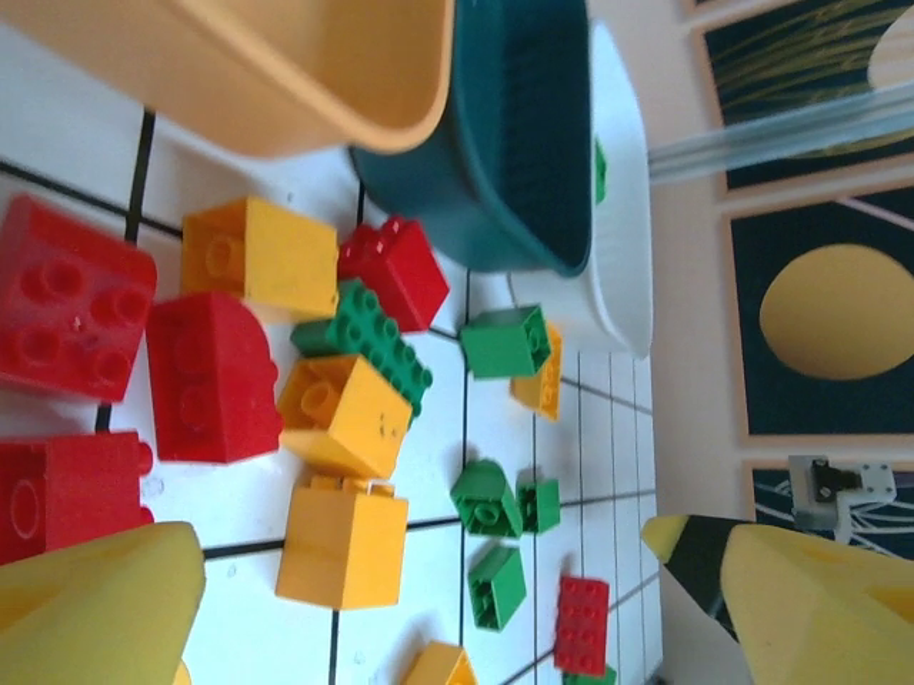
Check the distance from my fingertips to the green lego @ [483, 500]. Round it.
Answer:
It's 21 centimetres.
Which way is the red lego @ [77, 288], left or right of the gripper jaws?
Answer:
Left for the red lego @ [77, 288].
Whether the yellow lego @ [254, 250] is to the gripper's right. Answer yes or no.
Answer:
no
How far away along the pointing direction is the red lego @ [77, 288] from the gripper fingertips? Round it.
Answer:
The red lego @ [77, 288]: 6 centimetres.
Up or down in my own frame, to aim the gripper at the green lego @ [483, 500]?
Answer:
Move the gripper down.
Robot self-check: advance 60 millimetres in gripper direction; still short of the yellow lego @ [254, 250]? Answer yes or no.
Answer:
yes
